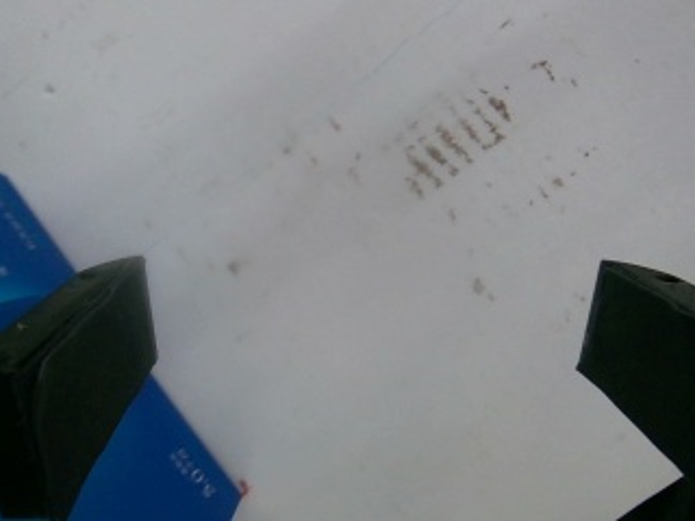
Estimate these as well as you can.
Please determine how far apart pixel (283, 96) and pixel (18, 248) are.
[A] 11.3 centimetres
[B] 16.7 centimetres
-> B
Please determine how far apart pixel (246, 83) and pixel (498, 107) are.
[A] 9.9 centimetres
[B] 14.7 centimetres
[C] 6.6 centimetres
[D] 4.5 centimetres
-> B
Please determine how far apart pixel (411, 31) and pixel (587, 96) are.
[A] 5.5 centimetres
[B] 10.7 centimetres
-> B
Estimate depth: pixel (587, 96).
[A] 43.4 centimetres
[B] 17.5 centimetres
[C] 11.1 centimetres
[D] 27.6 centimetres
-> D
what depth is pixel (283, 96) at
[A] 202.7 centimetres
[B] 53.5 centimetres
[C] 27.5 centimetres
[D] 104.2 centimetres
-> C
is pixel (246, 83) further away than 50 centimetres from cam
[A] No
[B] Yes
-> A
